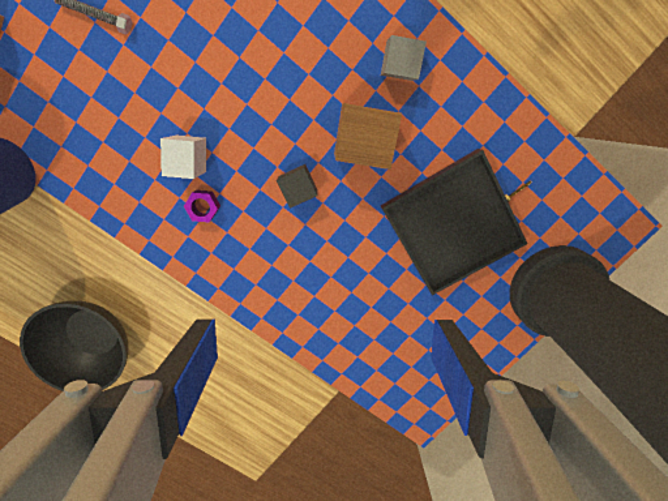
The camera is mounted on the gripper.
What is the depth separation between the block near (367, 136) and the tray near (455, 222), the farther of the two?
76 millimetres.
What's the depth to the bolt near (517, 191)?
394 millimetres.
is the camera less than 200 millimetres away from the nut near (193, 210)
No.
Camera-to-cube near (296, 185) range?
366 millimetres.
Does the camera see the spot at (230, 226) from a shorter distance than the spot at (441, 415)?
Yes.
Could you estimate how far the spot at (613, 90) is from the camera?
375 millimetres.
So how far away from us is the spot at (325, 440) in this picture?
1560 millimetres.
How far off is the spot at (94, 341) from whoever took this picture?
436 millimetres.
